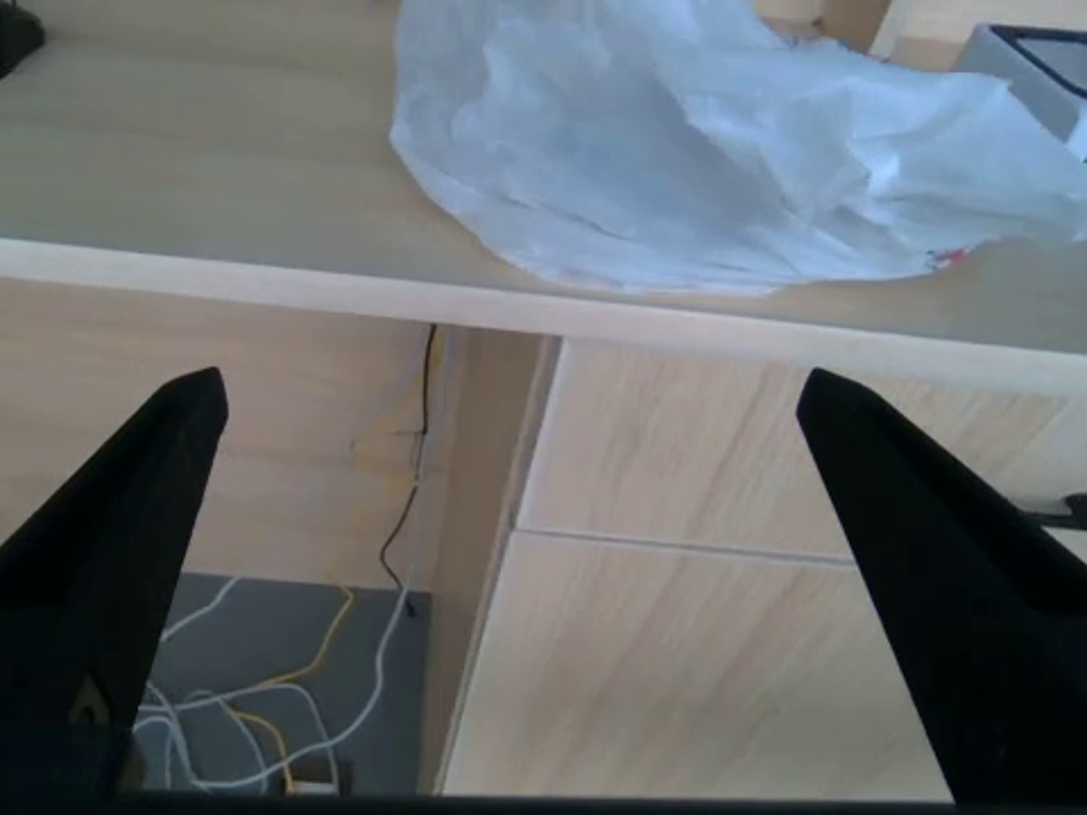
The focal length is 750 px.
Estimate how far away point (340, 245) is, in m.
0.310
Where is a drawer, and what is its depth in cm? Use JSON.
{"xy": [673, 462], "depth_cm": 34.7}
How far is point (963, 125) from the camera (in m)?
0.227
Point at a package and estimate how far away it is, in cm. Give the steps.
Location: (669, 150)
Edge pixels: (395, 146), (1063, 146)
Size in pixels = 1063 − 395 = 668 px
Actual size ≈ 25.0 cm
Depth = focal length × actual size ÷ size in pixels = 750 × 25.0 ÷ 668 = 28.1 cm
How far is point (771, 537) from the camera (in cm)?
38.6
